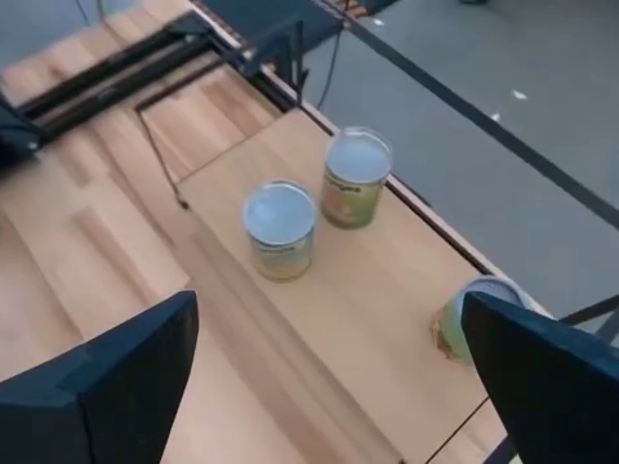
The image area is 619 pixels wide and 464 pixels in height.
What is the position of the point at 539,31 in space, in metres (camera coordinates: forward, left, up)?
(1.983, -1.070, 0.932)

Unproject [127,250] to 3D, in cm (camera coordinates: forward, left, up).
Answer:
(52.5, 23.0, -2.4)

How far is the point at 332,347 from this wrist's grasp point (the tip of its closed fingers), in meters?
0.339

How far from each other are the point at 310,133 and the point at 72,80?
38.2cm

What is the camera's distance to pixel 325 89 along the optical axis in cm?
178.7

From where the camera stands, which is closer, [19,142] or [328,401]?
[328,401]

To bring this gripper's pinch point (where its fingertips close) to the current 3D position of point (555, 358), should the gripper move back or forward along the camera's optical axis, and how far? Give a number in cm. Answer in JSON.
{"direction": "back", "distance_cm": 3.3}

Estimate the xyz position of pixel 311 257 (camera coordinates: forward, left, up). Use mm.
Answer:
(453, -2, -27)

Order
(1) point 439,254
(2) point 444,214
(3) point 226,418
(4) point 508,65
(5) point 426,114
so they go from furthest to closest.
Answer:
(4) point 508,65, (5) point 426,114, (2) point 444,214, (1) point 439,254, (3) point 226,418

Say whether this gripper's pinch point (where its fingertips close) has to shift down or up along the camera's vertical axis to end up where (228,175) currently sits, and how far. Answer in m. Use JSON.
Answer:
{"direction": "up", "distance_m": 0.088}

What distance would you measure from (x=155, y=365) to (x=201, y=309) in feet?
1.409

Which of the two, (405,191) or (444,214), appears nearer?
(405,191)

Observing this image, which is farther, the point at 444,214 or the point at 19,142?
the point at 444,214

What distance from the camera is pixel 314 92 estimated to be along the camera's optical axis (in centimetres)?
178.5

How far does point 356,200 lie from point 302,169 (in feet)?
0.384

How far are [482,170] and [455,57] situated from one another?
0.608 metres

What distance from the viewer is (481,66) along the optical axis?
187.5cm

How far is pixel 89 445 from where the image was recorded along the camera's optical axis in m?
0.059

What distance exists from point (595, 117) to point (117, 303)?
1973 millimetres

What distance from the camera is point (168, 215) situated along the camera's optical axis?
1.798 feet

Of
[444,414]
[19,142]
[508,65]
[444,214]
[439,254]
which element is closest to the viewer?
[444,414]

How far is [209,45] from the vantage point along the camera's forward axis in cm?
67.9

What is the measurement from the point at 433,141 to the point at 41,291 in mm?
1505

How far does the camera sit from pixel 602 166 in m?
1.654

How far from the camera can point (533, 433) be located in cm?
8.3

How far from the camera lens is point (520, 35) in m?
1.967

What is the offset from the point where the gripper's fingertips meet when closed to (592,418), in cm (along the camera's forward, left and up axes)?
(-4.1, -3.8, -1.1)
